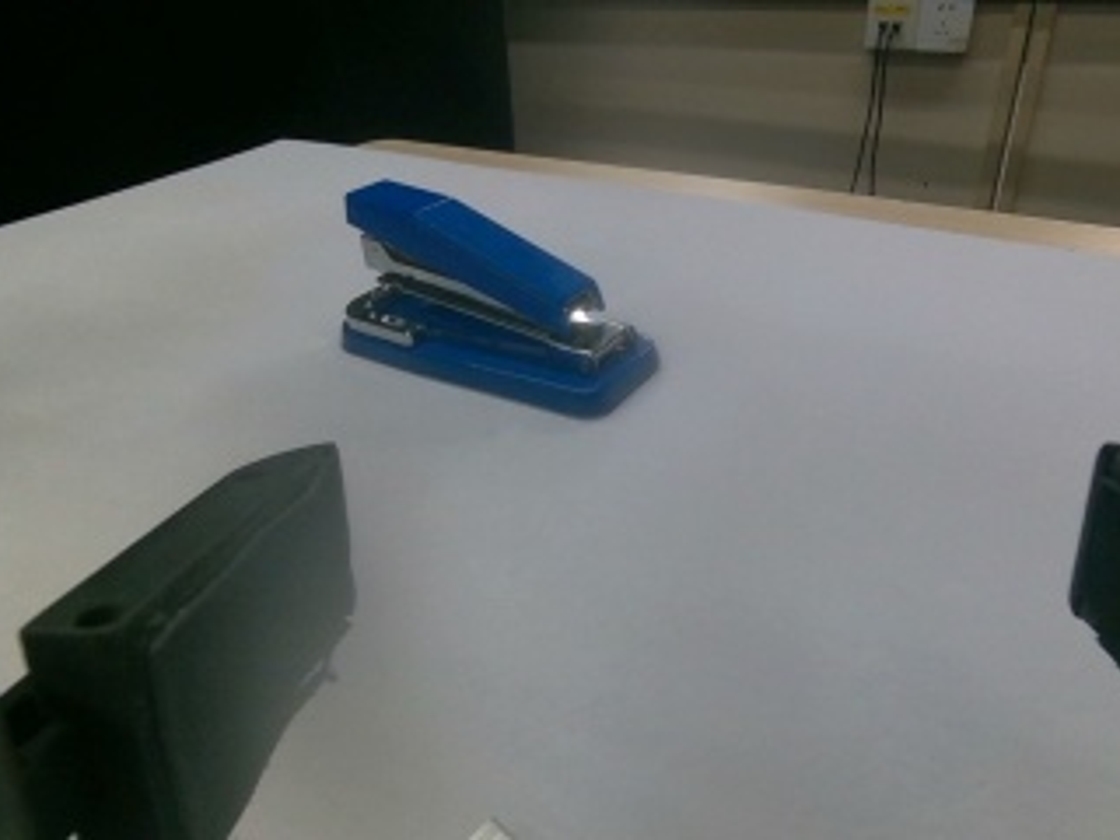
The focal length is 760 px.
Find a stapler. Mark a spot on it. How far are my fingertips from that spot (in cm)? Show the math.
Where the fingertips would meet: pixel (699, 463), depth ~ 11.2 cm
Stapler: pixel (477, 316), depth ~ 28.9 cm
Ahead = object depth - fingertip depth = 28.9 - 11.2 = 17.7 cm
Right of the fingertips ~ -7.0 cm
Down from the fingertips ~ -4.5 cm
Distance = sqrt(ahead**2 + right**2 + down**2) = sqrt(17.7**2 + (-7.0)**2 + (-4.5)**2) = 19.6 cm
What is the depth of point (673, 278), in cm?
36.1
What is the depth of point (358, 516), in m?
0.230
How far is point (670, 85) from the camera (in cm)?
153.6
